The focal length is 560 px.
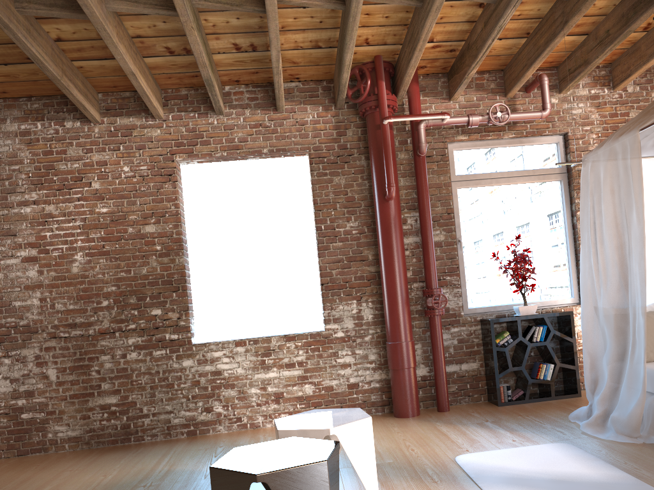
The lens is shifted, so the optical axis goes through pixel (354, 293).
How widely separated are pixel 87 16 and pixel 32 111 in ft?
6.85

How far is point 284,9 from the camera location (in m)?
4.34

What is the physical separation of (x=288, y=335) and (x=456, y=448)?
6.91ft

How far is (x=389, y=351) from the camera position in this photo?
5.38 m

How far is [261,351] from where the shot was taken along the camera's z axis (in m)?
5.51

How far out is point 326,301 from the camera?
18.3ft

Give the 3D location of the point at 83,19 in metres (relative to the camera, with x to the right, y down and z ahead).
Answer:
(-1.95, -1.96, 4.02)

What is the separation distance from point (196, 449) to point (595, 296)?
3542mm

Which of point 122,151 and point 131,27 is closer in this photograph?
point 131,27

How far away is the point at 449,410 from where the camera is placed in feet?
17.9

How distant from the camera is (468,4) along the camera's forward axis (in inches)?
178

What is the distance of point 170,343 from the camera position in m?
5.42

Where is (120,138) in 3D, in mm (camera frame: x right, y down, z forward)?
(-2266, -1499, 5424)

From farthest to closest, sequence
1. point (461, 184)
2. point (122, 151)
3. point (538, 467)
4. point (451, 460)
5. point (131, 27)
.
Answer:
1. point (461, 184)
2. point (122, 151)
3. point (131, 27)
4. point (451, 460)
5. point (538, 467)

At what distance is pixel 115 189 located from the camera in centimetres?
541

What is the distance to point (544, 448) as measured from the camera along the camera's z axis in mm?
3882

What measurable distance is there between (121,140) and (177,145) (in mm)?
529

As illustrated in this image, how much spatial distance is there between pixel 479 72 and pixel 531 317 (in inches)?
101

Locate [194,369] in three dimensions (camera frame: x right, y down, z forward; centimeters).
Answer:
(-155, 73, 544)

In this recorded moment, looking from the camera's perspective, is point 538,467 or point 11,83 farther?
point 11,83

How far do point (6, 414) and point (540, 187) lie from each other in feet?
18.7

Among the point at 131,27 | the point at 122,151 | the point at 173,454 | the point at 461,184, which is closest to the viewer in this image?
the point at 131,27

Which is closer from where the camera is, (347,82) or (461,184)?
(347,82)
